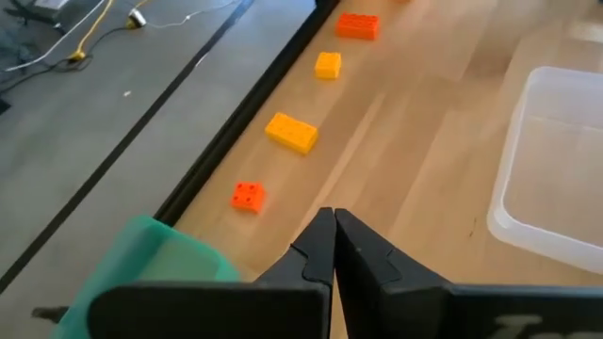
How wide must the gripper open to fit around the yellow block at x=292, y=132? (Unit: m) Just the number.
0.036

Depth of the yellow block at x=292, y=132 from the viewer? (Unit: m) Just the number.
0.404

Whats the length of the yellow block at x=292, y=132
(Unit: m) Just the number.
0.069

